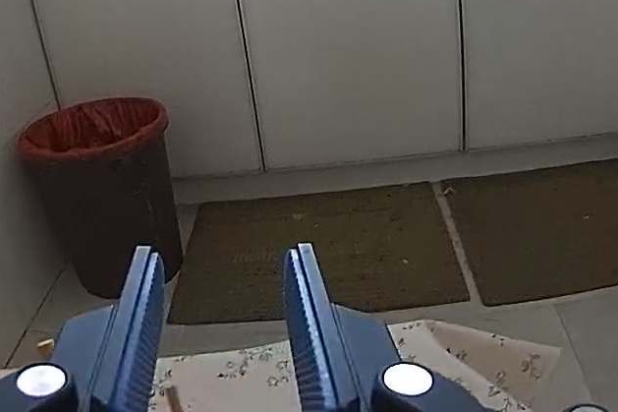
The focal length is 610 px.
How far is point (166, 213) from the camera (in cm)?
105.4
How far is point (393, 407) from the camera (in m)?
0.071
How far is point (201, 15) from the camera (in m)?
1.104
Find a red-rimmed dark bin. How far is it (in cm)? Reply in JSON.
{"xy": [95, 157], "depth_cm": 91.8}
